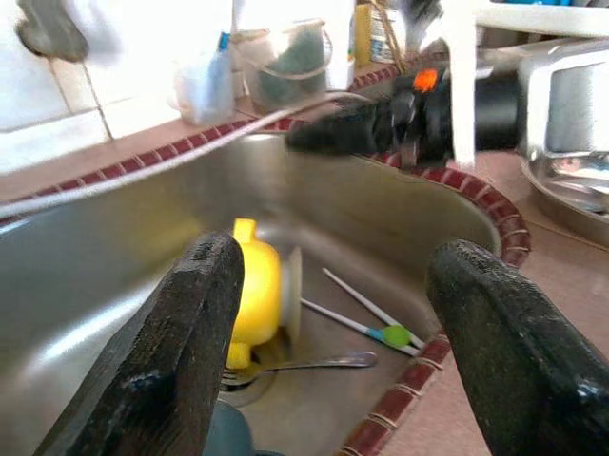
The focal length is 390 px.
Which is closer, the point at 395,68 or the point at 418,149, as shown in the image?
the point at 418,149

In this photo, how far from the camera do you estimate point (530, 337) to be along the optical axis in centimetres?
6.3

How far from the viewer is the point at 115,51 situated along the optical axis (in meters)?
0.403

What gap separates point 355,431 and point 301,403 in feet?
0.626

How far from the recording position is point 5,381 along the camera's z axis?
1.080 feet

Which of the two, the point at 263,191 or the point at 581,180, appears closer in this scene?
the point at 581,180

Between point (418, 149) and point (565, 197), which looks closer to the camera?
point (418, 149)

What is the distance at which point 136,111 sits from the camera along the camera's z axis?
0.442 metres

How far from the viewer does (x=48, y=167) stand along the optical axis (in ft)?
1.252

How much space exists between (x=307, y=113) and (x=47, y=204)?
0.295 metres

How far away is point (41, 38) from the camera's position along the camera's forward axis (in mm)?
322

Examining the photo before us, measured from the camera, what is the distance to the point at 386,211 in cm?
40.9

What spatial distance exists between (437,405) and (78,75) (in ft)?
1.404

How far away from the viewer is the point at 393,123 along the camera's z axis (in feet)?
0.717

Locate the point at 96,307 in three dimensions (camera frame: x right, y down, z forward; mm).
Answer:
(-218, 86, 397)

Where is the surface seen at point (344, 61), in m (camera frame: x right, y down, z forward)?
(0.052, -0.222, 0.520)

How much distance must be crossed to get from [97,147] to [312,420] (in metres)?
0.355
